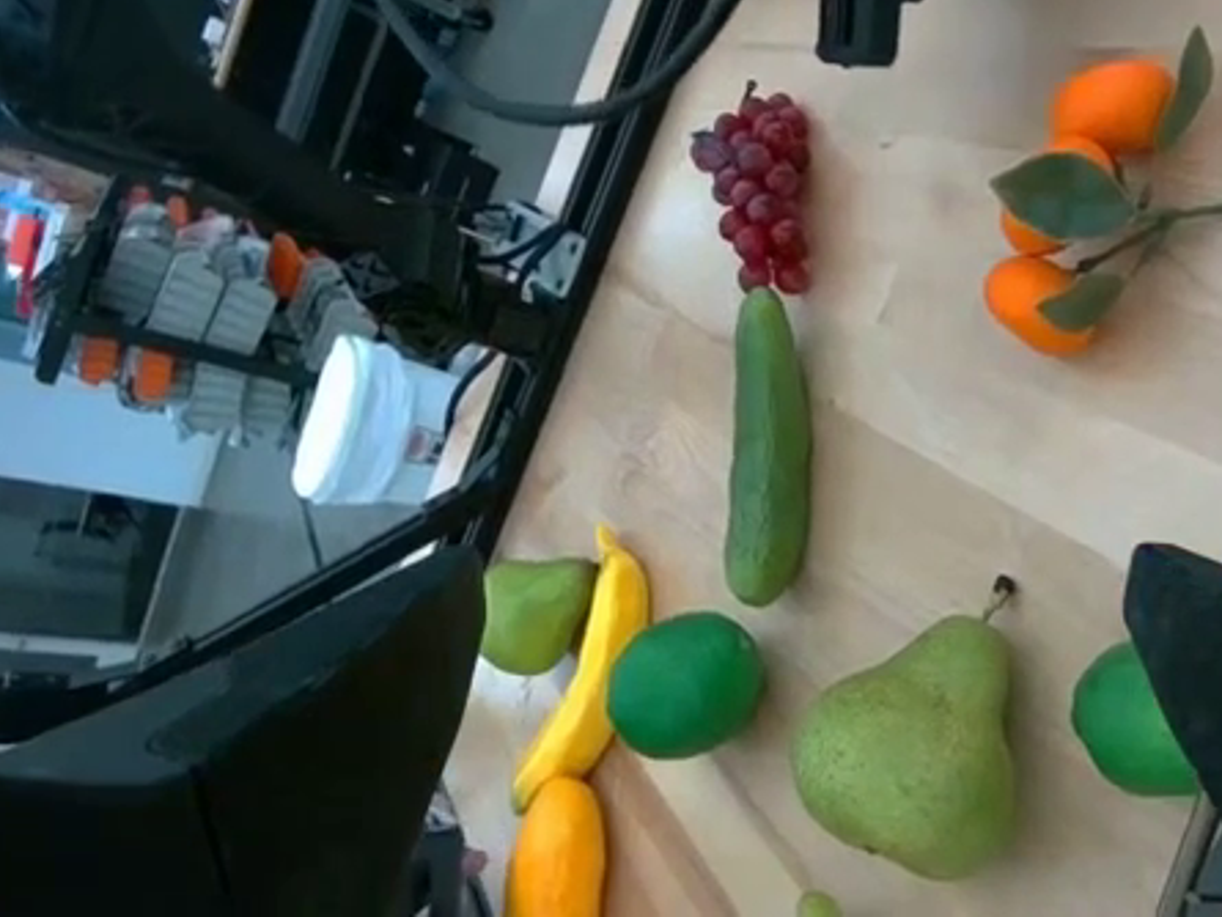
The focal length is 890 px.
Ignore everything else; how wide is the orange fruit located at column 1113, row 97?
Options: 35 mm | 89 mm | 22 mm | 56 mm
35 mm

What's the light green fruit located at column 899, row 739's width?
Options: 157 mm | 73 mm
73 mm

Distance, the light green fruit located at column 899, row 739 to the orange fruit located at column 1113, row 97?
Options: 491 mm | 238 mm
238 mm

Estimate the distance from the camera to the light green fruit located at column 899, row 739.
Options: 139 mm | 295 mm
295 mm

